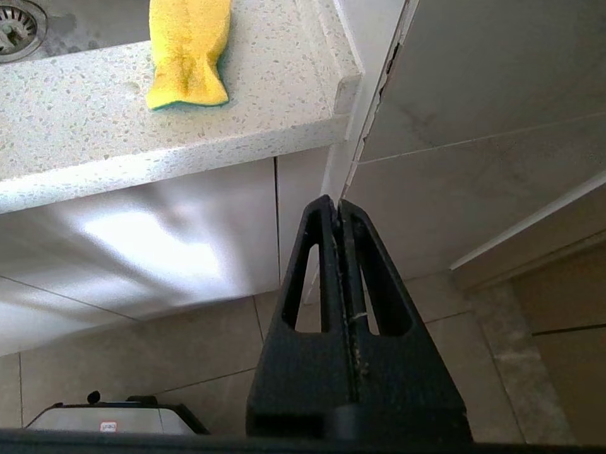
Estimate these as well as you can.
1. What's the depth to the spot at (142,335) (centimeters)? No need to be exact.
~113 cm
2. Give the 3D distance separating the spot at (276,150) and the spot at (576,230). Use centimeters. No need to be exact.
~68 cm
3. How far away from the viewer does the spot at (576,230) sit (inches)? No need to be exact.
~30 in
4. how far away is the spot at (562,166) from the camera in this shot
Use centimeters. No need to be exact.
~54 cm
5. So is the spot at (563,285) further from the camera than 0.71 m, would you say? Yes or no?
yes
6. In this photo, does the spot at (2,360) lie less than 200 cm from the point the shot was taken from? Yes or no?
yes
